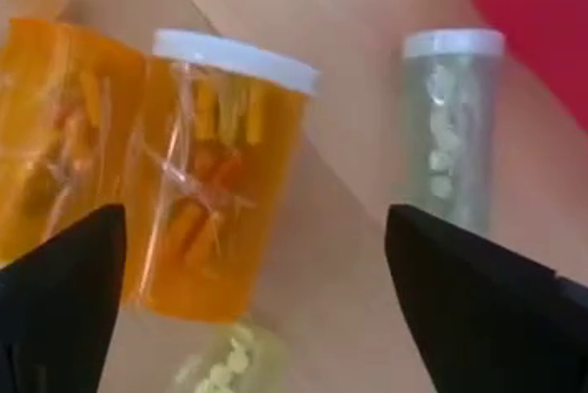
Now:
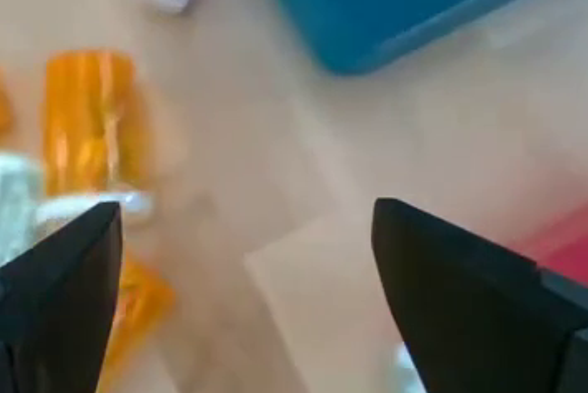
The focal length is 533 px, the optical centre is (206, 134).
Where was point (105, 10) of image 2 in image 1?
out of view
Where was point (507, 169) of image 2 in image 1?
out of view
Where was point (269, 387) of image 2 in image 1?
hidden
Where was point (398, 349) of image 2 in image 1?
[402, 46]
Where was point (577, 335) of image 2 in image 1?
on the gripper
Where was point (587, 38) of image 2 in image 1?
out of view
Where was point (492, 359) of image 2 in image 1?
on the gripper
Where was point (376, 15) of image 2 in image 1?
out of view
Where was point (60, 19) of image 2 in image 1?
out of view
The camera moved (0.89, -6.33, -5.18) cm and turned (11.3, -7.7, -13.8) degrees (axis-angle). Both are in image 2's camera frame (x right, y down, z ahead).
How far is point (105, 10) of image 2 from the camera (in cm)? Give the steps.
Match in image 1: out of view, so can't triangulate
Depth ≈ 26.3 cm
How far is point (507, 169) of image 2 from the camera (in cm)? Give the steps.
Match in image 1: out of view, so can't triangulate
Depth ≈ 22.6 cm
